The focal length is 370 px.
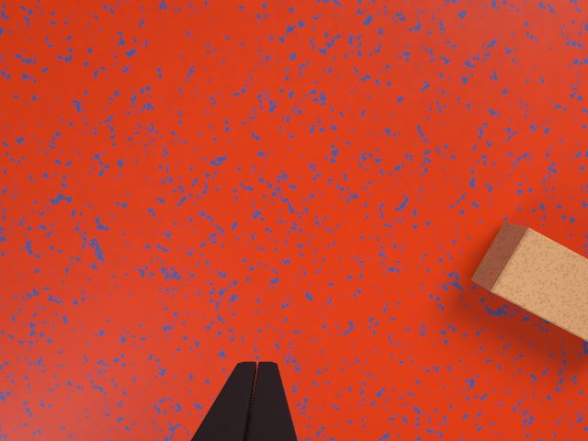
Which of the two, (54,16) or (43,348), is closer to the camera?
(54,16)

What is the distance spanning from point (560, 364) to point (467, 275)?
0.07 metres

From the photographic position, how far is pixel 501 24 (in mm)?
175

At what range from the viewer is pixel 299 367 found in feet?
0.64

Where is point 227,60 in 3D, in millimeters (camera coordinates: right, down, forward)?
(-31, -75, 174)

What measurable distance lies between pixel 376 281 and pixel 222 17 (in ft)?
0.48

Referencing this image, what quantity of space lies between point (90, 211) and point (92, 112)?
0.05 m

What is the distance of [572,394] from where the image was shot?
0.20 meters

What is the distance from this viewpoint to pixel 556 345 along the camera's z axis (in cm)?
19.7

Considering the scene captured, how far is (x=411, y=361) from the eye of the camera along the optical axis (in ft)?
0.64

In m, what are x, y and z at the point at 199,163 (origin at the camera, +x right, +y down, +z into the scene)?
(-0.045, -0.028, 0.180)

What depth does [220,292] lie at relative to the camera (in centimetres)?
18.9

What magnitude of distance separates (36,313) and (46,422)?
5.9 cm

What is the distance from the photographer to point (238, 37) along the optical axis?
0.17m

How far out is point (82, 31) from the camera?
0.561ft
